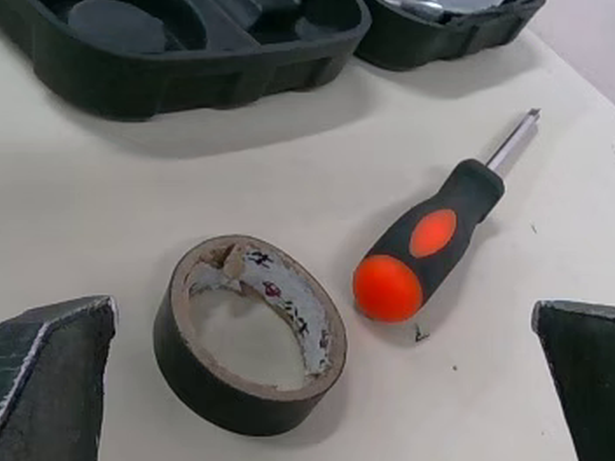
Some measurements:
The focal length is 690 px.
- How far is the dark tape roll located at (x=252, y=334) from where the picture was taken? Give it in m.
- Looks like 0.193 m.
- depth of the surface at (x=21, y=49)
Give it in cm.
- Roughly 23.7 cm.
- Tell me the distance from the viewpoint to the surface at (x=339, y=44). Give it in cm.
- Depth: 27.4 cm.
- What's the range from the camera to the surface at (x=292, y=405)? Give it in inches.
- Depth: 6.8 in.
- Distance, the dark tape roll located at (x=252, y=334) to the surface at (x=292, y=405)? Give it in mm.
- About 28 mm apart.
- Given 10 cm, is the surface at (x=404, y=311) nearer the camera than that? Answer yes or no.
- No
